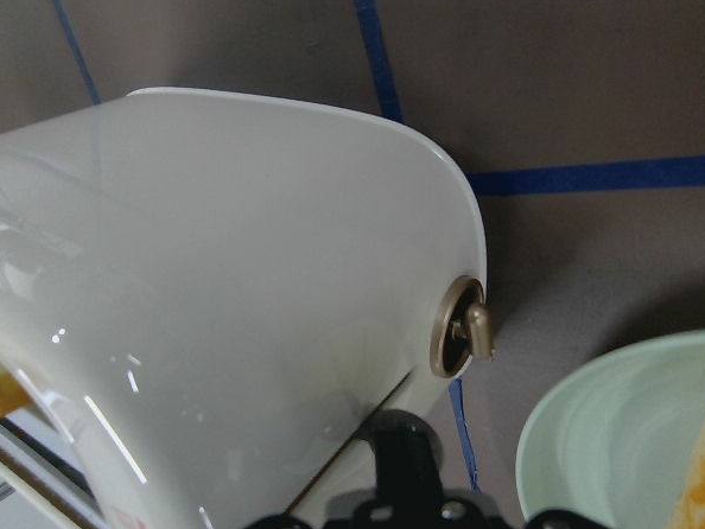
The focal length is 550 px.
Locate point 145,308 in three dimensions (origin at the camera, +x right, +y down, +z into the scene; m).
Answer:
(-0.050, 0.011, 0.134)

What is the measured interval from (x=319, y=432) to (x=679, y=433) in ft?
0.494

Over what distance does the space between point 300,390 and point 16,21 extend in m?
0.410

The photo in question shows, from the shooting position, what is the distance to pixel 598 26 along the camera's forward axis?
0.563 ft

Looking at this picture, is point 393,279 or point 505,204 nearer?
point 393,279

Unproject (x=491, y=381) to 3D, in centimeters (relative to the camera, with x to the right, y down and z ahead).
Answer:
(6.8, 5.7, 26.6)

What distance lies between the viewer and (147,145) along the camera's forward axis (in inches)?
7.39

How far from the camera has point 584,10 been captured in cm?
17.2

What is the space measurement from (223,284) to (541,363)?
6.19 inches

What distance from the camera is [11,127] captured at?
19.73 inches

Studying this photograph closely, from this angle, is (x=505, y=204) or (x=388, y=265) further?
(x=505, y=204)

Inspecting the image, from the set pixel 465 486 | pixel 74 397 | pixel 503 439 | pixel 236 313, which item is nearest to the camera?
pixel 74 397

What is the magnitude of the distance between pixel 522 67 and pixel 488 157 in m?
0.036

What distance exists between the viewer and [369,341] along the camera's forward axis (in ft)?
0.539

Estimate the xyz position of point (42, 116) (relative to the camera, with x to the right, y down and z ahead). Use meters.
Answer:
(-0.251, -0.120, 0.450)

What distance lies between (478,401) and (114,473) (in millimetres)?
194

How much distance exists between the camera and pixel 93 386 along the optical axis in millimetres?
122

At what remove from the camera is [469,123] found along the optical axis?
0.702ft

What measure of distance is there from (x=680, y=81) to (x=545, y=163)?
50 mm

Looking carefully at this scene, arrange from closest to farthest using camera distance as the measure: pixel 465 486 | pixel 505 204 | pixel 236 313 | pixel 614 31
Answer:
pixel 236 313, pixel 614 31, pixel 505 204, pixel 465 486

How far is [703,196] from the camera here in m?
0.174

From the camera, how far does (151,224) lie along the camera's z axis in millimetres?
154

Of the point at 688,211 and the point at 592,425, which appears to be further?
the point at 592,425
